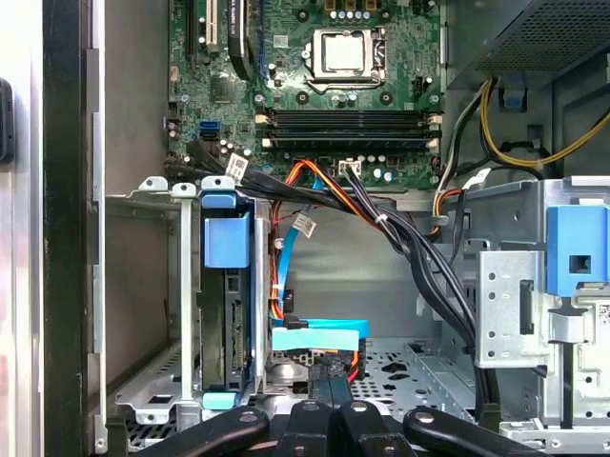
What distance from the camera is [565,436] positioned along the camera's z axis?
0.628 ft

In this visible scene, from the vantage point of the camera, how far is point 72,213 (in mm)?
180

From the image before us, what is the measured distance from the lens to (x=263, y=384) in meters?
0.22

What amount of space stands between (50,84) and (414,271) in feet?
0.75

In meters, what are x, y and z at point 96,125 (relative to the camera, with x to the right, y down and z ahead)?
(-0.104, -0.054, 0.186)

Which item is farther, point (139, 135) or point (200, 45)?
point (200, 45)

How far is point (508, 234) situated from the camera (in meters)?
0.23

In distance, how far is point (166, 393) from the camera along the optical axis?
215mm

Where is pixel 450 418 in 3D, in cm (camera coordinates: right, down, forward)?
(4.3, 5.5, 11.0)

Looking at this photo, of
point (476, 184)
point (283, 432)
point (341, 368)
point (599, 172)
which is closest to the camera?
point (283, 432)

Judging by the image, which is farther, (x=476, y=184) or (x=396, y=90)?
(x=396, y=90)

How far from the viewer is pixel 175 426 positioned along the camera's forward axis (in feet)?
0.66

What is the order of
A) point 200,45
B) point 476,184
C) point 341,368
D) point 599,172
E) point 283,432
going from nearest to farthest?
point 283,432 → point 341,368 → point 476,184 → point 599,172 → point 200,45

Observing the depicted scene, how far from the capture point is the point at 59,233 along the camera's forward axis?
180 mm

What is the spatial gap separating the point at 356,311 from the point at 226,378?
0.18 m

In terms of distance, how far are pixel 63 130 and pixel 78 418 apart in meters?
0.14

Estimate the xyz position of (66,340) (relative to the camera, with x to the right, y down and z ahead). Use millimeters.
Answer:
(-115, 52, 180)

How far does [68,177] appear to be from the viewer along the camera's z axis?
7.07 inches

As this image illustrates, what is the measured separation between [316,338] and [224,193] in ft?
0.30

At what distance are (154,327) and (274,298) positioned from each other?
0.11 metres

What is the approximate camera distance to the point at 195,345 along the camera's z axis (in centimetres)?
20.5

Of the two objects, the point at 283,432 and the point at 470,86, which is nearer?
the point at 283,432

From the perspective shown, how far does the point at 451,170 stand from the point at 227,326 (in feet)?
0.78
